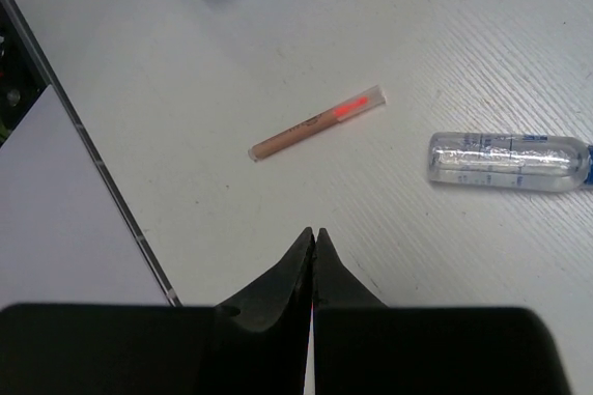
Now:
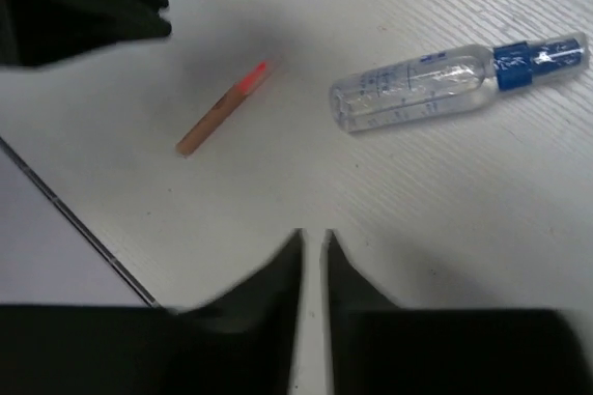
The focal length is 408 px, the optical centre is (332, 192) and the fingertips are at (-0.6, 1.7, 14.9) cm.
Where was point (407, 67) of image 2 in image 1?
[510, 140]
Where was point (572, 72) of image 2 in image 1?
out of view
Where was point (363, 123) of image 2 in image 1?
[453, 177]
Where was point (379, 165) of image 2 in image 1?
[449, 218]
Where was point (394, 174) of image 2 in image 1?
[461, 230]
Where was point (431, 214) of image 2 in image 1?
[487, 274]
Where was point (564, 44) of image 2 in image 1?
out of view
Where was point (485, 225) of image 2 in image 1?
[537, 298]
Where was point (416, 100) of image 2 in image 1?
[504, 170]
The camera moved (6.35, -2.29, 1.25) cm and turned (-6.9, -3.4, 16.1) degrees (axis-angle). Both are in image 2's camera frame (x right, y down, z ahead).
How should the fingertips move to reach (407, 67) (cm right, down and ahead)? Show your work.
In image 1: (510, 140)
Lens distortion: small
Corrected for the turn = (510, 140) rotated by (6.9, 3.4, -16.1) degrees = (515, 33)
Shift in x = 515 − 407 = 108 px
Pixels from centre = 515 − 332 = 183 px
Depth = (focal length × move right − pixels from centre × move ahead) ÷ shift = (408 × 6.35 − 183 × 1.25) ÷ 108 = (2590.8 − 228.75) ÷ 108 = 2362.05 ÷ 108 = 21.9 cm
Right of the camera = (x − centre x) × depth ÷ focal length = (407 − 332) × 21.9 ÷ 408 = 4.0 cm
Down from the camera = (y − centre y) × depth ÷ focal length = (67 − 192) × 21.9 ÷ 408 = -6.7 cm
Offset = (right, down, depth) − fingertips = (4.0, -6.7, 21.9) − (-0.6, 1.7, 14.9) = (4.6, -8.4, 7.0) cm
Would the fingertips close on that exact spot? no
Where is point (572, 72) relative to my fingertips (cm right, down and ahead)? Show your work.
In image 1: out of view, so can't triangulate
Depth ≈ 19.5 cm
Right of the camera ≈ 11.7 cm
Down from the camera ≈ -5.9 cm
Offset = (right, down, depth) − fingertips = (11.7, -5.9, 19.5) − (-0.6, 1.7, 14.9) = (12.3, -7.6, 4.6) cm
Would the fingertips close on that exact spot? no
